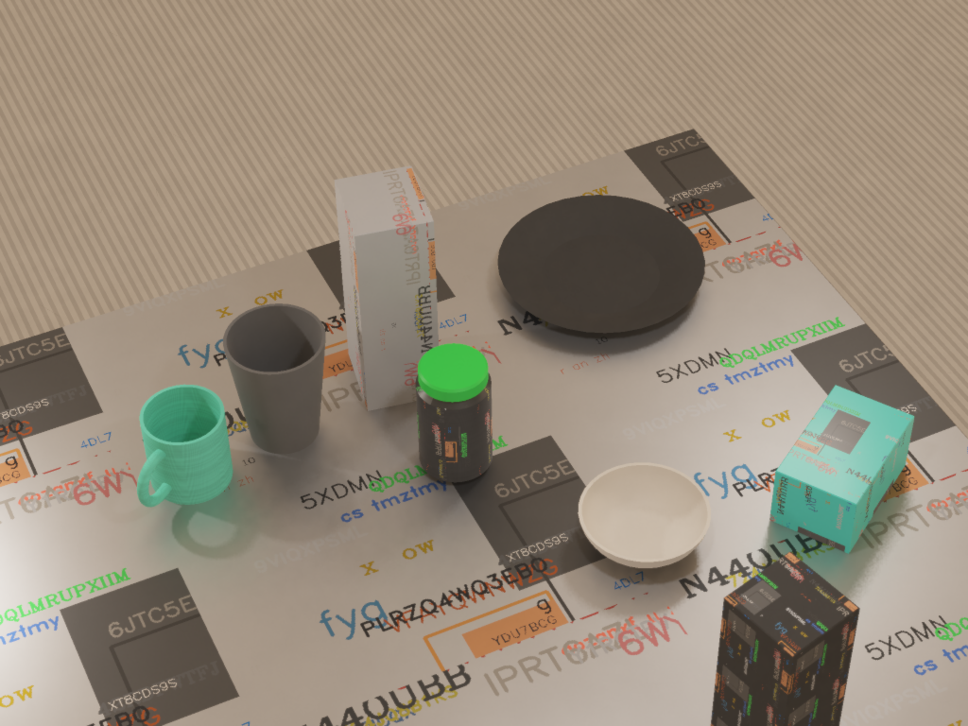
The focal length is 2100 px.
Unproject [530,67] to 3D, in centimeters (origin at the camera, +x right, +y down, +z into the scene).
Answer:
(8.5, -53.7, 382.3)

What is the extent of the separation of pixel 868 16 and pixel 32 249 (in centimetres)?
159.6

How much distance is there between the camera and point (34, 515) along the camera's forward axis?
5.973 ft

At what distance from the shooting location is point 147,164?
3638 millimetres

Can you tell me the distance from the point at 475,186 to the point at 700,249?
1.583 m

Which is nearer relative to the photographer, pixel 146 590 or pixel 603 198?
pixel 146 590

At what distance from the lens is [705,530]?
1.754 m

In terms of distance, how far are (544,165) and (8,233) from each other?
0.915 meters

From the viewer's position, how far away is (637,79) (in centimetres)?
379.2

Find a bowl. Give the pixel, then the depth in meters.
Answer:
(644, 514), 1.806 meters

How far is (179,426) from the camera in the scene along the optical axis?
73.08 inches

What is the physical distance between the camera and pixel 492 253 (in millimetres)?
2057

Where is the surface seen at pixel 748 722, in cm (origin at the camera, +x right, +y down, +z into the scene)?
(19.6, 26.7, 155.8)

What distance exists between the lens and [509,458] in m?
1.861

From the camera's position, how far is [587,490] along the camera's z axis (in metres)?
1.788

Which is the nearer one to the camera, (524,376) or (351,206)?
(351,206)

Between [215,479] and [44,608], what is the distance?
0.599 ft
